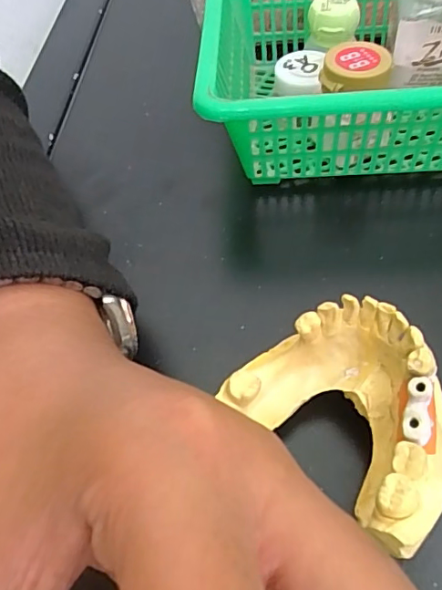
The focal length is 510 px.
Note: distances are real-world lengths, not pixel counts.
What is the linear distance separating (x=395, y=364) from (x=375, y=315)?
1.7 centimetres

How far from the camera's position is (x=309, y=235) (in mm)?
257

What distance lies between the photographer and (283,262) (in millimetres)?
266

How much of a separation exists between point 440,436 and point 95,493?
0.359 ft

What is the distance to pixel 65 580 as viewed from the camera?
3.50 inches

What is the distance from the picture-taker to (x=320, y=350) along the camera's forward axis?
169mm

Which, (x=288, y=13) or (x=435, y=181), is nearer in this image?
(x=435, y=181)

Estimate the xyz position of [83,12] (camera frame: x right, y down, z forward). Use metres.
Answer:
(-0.100, -0.206, 0.367)

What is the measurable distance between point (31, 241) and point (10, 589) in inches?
3.47

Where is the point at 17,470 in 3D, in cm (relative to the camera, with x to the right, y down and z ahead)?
(-3.5, 3.1, 9.3)

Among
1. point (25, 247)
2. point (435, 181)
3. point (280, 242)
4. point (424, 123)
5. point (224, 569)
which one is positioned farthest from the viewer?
point (280, 242)

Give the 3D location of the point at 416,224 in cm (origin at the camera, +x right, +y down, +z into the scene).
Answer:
(9.7, -3.5, 24.3)

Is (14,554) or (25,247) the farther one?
(25,247)

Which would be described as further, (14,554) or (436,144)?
(436,144)

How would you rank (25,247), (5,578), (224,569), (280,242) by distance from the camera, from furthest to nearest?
1. (280,242)
2. (25,247)
3. (5,578)
4. (224,569)

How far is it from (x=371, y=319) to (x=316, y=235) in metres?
0.105

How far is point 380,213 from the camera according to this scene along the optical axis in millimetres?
244

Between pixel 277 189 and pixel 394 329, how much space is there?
11.4 cm

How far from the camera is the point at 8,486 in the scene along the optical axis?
0.092 m

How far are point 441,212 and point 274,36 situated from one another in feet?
0.454

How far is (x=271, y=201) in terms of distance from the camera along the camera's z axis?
0.250m

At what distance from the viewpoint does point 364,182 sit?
0.237m

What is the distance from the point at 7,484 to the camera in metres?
0.092
